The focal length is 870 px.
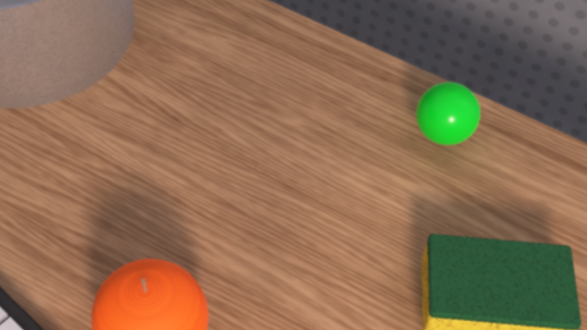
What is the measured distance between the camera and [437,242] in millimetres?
530

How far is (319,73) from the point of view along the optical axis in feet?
2.14

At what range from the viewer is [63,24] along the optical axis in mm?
576

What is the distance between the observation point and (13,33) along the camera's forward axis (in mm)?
563

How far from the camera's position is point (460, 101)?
58.4cm
